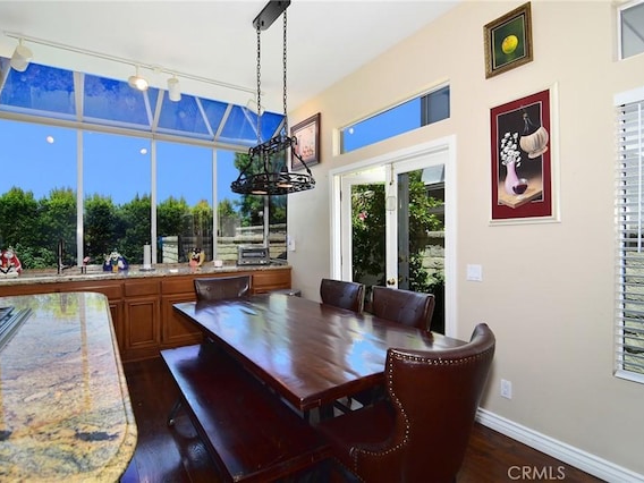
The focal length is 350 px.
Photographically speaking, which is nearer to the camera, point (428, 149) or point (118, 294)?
point (428, 149)

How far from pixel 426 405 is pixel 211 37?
326 centimetres

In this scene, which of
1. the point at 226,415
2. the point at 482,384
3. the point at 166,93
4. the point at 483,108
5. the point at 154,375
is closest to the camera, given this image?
the point at 482,384

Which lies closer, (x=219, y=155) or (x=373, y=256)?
(x=373, y=256)

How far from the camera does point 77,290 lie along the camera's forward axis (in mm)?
3589

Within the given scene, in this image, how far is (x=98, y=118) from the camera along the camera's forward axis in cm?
426

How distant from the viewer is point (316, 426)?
62.5 inches

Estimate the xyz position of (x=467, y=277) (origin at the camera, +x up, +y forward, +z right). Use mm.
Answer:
(-265, 2599, 1085)

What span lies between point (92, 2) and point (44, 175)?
2.24m

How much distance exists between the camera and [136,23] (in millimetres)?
2825

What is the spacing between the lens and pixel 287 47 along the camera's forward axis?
3186 millimetres

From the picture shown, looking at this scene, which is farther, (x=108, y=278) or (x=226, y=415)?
(x=108, y=278)

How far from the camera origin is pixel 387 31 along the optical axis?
2.97 meters

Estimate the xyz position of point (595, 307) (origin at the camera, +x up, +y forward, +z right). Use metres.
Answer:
(-0.37, 1.94, 1.53)

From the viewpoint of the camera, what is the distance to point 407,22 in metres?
2.83

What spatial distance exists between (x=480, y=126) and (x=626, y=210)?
104cm

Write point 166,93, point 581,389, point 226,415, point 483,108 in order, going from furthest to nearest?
point 166,93 > point 483,108 > point 581,389 > point 226,415

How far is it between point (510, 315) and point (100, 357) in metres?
2.31

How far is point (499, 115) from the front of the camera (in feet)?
7.77

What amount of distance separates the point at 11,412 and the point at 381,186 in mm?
3109

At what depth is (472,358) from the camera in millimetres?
1207

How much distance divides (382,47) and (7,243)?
4373mm

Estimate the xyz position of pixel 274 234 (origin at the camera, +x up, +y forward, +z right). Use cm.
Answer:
(11, 530, -71)
